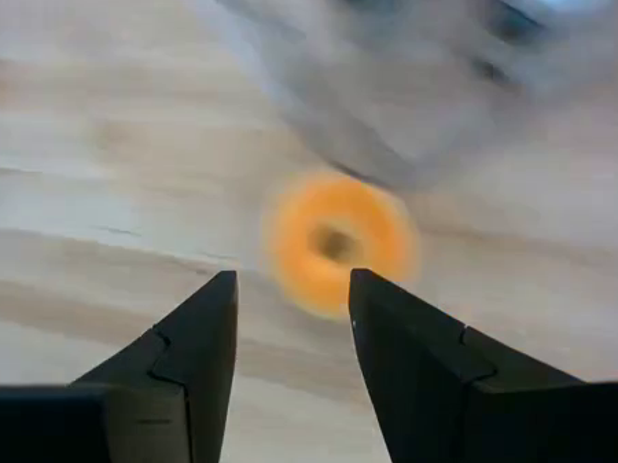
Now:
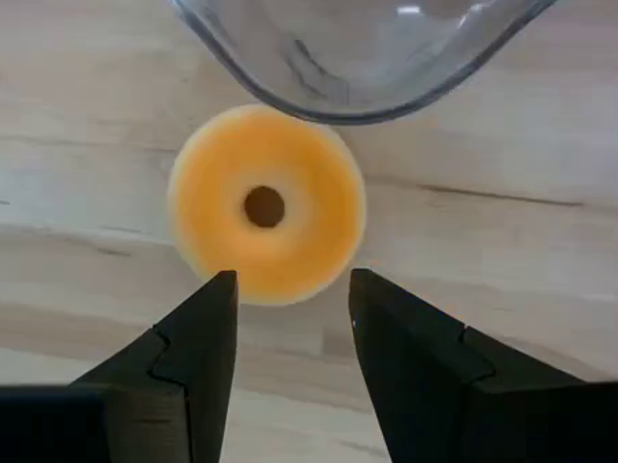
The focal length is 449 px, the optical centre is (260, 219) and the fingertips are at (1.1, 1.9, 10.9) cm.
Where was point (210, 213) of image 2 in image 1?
[292, 247]
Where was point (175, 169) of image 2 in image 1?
[265, 214]
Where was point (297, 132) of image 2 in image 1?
[362, 191]
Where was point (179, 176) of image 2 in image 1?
[271, 219]
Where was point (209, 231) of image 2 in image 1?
[290, 260]
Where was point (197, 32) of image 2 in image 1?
[287, 122]
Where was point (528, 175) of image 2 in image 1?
[557, 232]
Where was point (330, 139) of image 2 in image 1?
[388, 197]
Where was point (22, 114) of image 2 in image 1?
[156, 170]
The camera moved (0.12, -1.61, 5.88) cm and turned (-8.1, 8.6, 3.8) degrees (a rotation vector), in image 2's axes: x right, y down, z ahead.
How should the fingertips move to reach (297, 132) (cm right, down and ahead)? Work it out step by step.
In image 1: (362, 191)
Lens distortion: small
With the camera's turn undone = (362, 191) rotated by (8.1, -8.6, -3.8) degrees = (290, 123)
Disparity in y = 123 - 132 = -9 px, too small to triangulate
Depth: about 17.0 cm
Right of the camera = (x - centre x) * depth / focal length = (297 - 260) * 17.0 / 449 = 1.4 cm
Down from the camera = (y - centre y) * depth / focal length = (132 - 219) * 17.0 / 449 = -3.3 cm
From the fingertips = (right, down, depth) - fingertips = (1.4, -3.3, 17.0) - (1.1, 1.9, 10.9) = (0.3, -5.2, 6.1) cm
Between the fingers? no
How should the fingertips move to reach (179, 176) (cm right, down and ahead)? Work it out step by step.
In image 1: (271, 219)
Lens distortion: small
With the camera's turn undone = (271, 219) rotated by (8.1, -8.6, -3.8) degrees = (201, 156)
Disparity in x = 201 - 179 = 22 px
Pixels from centre = 201 - 260 = -59 px
Depth = (focal length * move right - pixels from centre * move ahead) / disparity = (449 * 0.12 - (-59) * 5.88) / 22 = (53.88 - (-346.92)) / 22 = 400.8 / 22 = 18.2 cm
Right of the camera = (x - centre x) * depth / focal length = (179 - 260) * 18.2 / 449 = -3.3 cm
Down from the camera = (y - centre y) * depth / focal length = (176 - 219) * 18.2 / 449 = -1.7 cm
From the fingertips = (right, down, depth) - fingertips = (-3.3, -1.7, 18.2) - (1.1, 1.9, 10.9) = (-4.4, -3.6, 7.3) cm
Between the fingers? no
